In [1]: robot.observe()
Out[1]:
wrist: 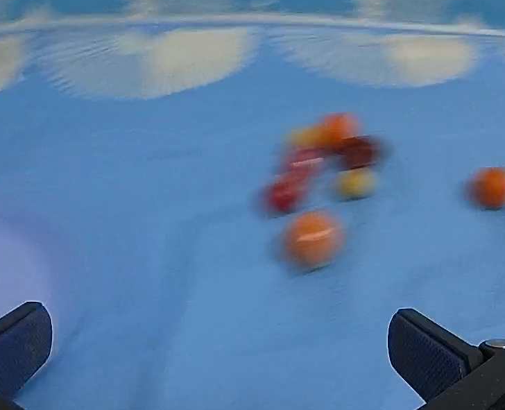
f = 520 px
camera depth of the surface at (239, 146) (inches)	19.6
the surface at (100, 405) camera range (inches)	11.3
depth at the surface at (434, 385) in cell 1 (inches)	4.2
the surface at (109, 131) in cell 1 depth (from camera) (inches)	20.3
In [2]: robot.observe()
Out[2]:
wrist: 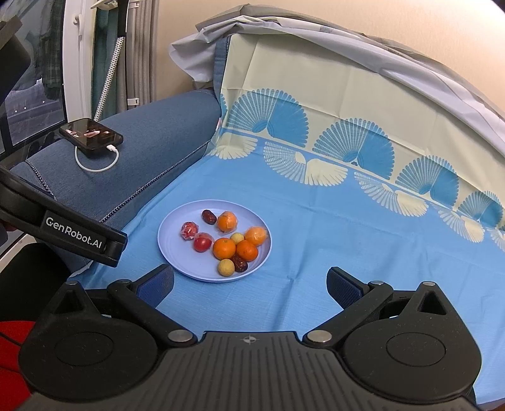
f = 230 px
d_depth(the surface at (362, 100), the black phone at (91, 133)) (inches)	10.5
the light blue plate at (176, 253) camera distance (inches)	15.2
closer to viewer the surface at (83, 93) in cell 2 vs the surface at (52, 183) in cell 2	surface at (52, 183) in cell 2
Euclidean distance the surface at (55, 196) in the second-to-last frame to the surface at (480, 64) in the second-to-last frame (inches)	22.2
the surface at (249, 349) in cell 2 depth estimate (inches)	2.1
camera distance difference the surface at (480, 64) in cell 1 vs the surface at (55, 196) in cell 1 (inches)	8.1
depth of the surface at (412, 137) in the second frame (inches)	23.9
